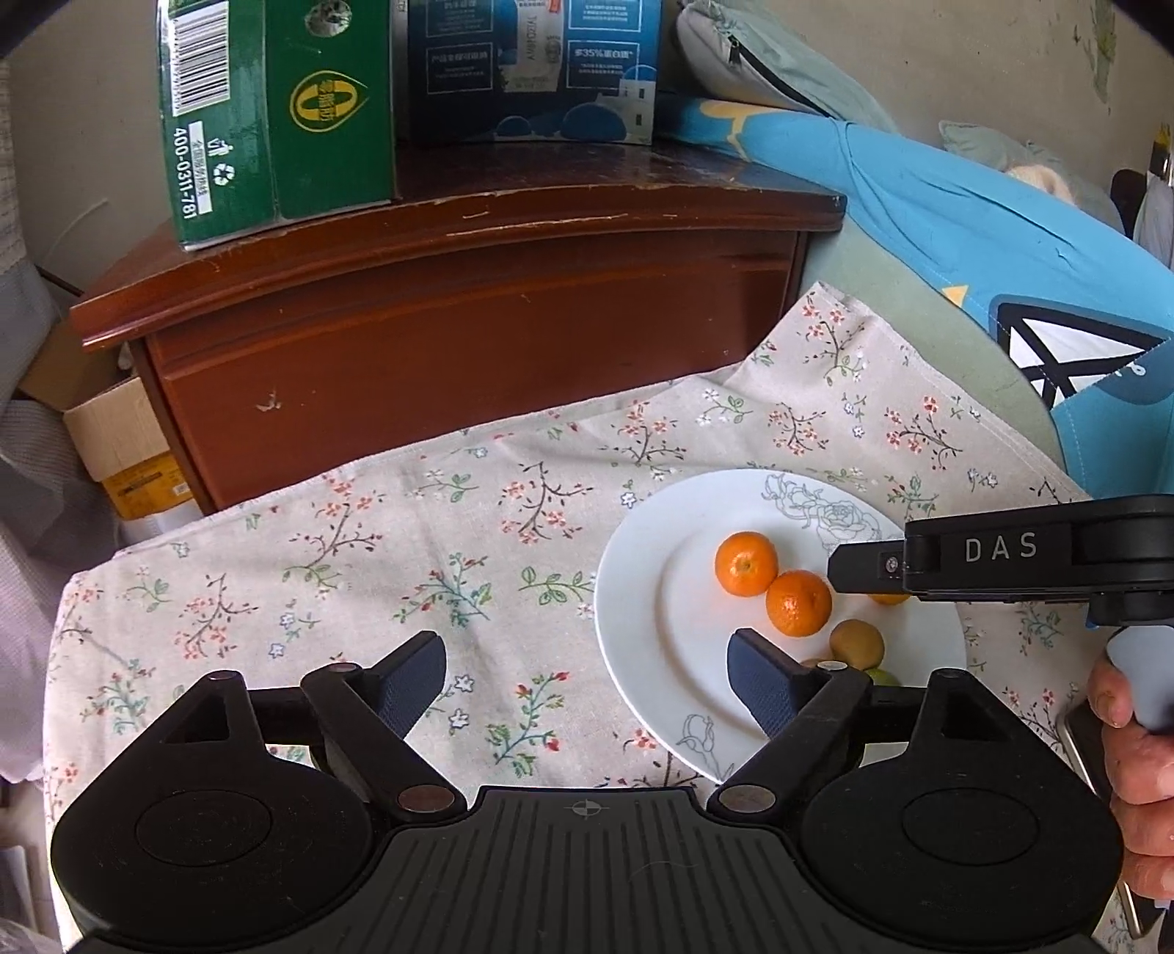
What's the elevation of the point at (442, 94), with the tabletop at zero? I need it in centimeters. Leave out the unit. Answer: 20.7
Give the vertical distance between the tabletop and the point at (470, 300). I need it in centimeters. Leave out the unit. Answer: 9.9
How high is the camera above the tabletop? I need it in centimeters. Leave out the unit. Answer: 23.0
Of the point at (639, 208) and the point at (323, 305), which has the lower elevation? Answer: point at (323, 305)
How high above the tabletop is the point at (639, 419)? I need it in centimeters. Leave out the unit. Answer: 0.0
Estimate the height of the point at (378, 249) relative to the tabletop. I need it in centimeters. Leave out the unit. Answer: 14.4
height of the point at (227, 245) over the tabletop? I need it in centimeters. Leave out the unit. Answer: 16.6
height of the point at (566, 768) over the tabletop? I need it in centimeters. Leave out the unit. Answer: 0.0
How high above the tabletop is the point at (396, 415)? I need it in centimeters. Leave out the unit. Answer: 3.3
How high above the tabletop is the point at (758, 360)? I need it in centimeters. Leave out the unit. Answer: 2.5
